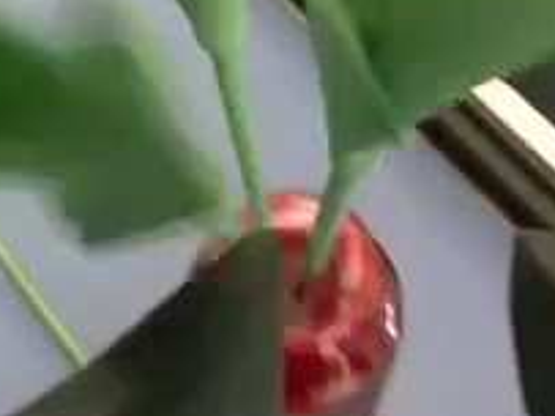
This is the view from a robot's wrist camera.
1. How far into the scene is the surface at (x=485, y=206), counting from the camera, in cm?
34.0
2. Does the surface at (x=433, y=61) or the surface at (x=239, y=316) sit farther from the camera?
surface at (x=433, y=61)
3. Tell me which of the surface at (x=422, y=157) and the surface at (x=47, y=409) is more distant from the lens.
surface at (x=422, y=157)
